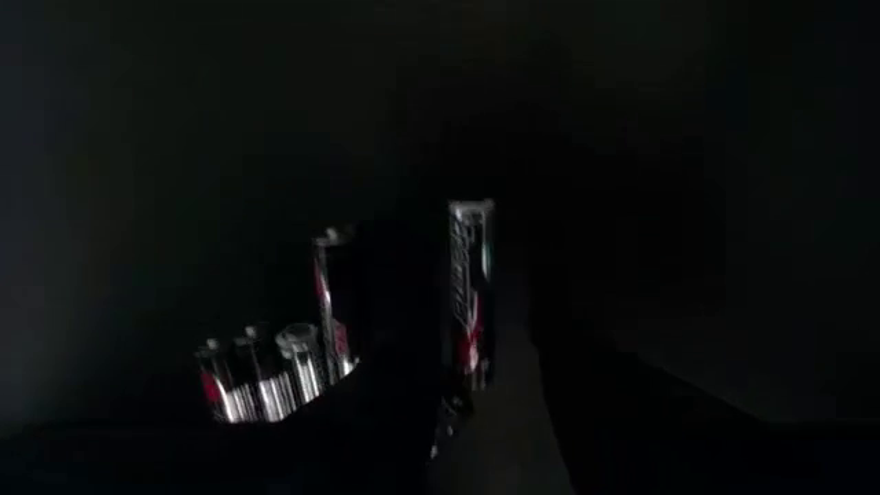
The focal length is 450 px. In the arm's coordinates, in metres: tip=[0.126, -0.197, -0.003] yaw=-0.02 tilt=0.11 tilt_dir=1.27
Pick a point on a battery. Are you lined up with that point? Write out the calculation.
Battery: at (472, 213)
Spot straight below the gripper: (484, 329)
Error right in the image ≈ -0.005 m
Error up in the image ≈ 0.031 m
Image right, in the arm's axes = (cos(yaw), sin(yaw)) = (cos(-0.02), sin(-0.02)) = (1.000, -0.020)
Image up, in the arm's axes = (-sin(yaw), cos(yaw)) = (0.020, 1.000)
Move = error right · image right + error up · image up = -0.005 · (1.000, -0.020) + 0.031 · (0.020, 1.000) = (-0.004, 0.031) m
Target = tip + move = (0.126, -0.197) + (-0.004, 0.031) = (0.122, -0.166) m
Length of the move = √((-0.004)² + 0.031²) = 0.031 m
Lined up (within 0.02 m)? 0.031 ≥ 0.02, so no
